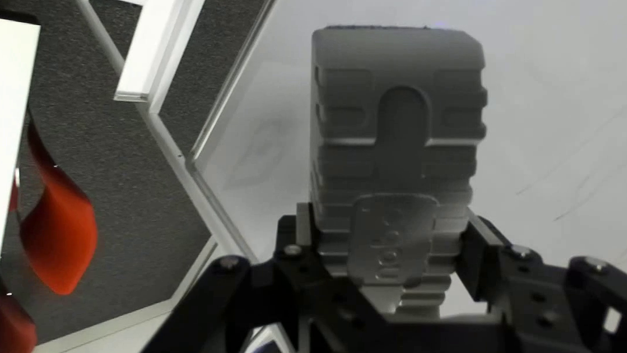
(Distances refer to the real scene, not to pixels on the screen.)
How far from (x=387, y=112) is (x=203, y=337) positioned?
8.1 cm

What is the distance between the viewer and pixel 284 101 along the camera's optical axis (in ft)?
2.243

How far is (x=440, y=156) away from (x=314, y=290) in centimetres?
6.2

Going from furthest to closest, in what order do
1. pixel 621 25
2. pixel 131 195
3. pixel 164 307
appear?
pixel 164 307
pixel 131 195
pixel 621 25

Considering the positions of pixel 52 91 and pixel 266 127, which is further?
pixel 52 91

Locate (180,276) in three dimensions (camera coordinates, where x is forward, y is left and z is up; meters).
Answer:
(3.377, 1.054, -0.794)

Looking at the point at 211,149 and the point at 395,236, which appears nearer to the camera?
the point at 395,236

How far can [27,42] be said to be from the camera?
61.8 cm

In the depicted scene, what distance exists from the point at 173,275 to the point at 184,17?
2.746 m

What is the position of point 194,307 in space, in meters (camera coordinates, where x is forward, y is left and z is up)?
(0.103, 0.029, -0.032)

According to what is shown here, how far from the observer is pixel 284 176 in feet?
2.282

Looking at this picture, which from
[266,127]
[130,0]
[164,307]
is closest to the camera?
[266,127]

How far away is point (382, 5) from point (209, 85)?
145.2 cm

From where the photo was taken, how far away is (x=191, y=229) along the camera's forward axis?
2.898 metres

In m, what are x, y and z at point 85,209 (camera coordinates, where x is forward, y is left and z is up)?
(1.102, 0.589, -0.085)

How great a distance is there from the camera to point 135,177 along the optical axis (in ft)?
7.042

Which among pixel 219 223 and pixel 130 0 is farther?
pixel 130 0

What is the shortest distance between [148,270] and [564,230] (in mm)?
2986

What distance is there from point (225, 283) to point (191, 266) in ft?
11.265

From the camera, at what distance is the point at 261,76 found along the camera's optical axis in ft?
2.337

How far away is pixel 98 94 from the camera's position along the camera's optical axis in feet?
5.358

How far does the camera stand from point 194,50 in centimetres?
169.7

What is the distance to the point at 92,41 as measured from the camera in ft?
4.787
